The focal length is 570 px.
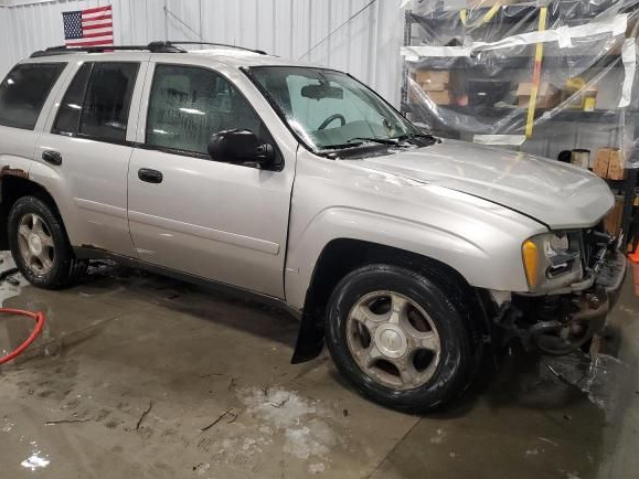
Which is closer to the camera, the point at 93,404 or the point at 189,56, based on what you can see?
the point at 93,404

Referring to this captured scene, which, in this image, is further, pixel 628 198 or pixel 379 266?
pixel 628 198

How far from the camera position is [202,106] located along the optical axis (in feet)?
10.6

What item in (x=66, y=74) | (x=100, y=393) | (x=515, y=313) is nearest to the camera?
(x=515, y=313)

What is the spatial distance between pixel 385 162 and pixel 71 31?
32.1ft

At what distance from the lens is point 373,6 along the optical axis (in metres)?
6.86

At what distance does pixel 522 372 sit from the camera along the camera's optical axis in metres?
3.22

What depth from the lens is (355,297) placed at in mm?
2743

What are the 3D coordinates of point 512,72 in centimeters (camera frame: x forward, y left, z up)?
(565, -192, 166)

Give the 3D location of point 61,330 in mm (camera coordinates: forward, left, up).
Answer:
(3655, 1681, -592)

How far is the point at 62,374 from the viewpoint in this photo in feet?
10.2

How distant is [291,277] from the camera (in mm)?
2954

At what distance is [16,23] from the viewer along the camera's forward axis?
38.5ft

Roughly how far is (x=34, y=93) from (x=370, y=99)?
240cm

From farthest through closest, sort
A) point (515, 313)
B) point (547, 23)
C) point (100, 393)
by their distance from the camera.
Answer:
1. point (547, 23)
2. point (100, 393)
3. point (515, 313)

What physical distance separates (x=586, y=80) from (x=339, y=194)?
3726mm

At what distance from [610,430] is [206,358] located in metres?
2.13

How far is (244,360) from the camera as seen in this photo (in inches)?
130

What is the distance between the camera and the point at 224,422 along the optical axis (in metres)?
2.69

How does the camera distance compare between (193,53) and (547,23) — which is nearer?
(193,53)

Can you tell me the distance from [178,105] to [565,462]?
8.89 feet

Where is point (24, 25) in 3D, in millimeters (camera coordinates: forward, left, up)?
(11578, 6128, 4441)

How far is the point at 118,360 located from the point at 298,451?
1.36m
